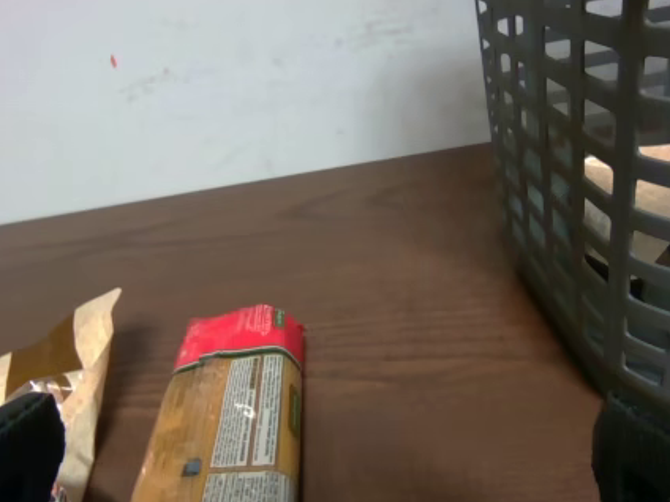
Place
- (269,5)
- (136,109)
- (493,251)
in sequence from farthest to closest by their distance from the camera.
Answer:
1. (136,109)
2. (269,5)
3. (493,251)

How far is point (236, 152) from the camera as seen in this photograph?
614 mm

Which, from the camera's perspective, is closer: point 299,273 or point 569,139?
point 569,139

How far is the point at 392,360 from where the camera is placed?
34.6cm

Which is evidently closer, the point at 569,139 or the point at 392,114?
the point at 569,139

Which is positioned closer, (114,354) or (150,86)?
(114,354)

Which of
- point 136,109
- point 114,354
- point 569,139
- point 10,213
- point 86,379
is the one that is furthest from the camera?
point 10,213

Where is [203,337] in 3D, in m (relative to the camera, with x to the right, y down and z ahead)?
(-0.091, 0.059, 0.348)

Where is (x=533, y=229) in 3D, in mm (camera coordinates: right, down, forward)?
(124, -14, 329)

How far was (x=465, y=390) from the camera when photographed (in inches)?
12.44

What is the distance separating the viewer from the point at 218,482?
24.7cm

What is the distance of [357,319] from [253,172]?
1.014 ft

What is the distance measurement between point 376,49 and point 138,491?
481mm

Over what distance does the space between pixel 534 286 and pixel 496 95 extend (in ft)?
0.439

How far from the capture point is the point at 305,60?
0.562 metres

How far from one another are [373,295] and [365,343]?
54 millimetres

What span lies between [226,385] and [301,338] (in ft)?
0.229

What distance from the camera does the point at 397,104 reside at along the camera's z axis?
1.955 feet

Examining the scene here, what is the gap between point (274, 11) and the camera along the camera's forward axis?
53.3 cm

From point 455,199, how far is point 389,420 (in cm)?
27.7

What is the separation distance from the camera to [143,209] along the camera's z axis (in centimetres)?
61.8

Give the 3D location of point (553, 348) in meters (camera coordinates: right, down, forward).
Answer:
(0.138, 0.062, 0.334)

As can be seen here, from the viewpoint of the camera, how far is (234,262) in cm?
47.9
